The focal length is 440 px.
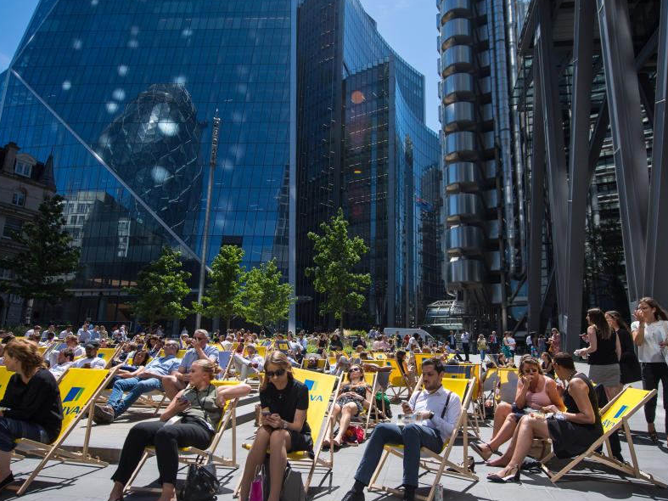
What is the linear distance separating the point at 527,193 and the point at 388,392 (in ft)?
92.5

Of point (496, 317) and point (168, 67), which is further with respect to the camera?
point (168, 67)

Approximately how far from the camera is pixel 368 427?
22.9 ft

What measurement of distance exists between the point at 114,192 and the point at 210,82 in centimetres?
1879

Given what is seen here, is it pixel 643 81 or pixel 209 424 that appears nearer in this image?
pixel 209 424

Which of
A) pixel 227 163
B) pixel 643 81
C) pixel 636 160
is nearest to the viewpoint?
pixel 636 160

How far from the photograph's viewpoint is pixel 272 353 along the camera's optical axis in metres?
4.06

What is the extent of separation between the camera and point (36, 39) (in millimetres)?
67646

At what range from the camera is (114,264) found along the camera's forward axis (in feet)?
176

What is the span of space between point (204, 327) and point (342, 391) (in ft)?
156

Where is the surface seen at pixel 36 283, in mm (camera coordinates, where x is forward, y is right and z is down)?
(30023, -19595, 2165)

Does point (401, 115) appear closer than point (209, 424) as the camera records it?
No

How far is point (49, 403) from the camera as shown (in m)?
4.39

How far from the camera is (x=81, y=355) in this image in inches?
419

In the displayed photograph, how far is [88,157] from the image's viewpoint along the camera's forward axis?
57799 millimetres

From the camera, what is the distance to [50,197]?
150 feet

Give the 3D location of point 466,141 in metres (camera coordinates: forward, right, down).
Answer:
(41.19, 12.65, -10.38)

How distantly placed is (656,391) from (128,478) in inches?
206

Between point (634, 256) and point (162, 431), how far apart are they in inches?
447

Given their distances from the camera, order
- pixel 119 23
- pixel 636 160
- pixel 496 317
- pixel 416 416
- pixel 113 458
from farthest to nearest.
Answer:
pixel 119 23 → pixel 496 317 → pixel 636 160 → pixel 113 458 → pixel 416 416

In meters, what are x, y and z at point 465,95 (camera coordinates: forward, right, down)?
(41.69, 12.72, -14.92)

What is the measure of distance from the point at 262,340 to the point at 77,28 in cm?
6787

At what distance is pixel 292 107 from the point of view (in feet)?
187
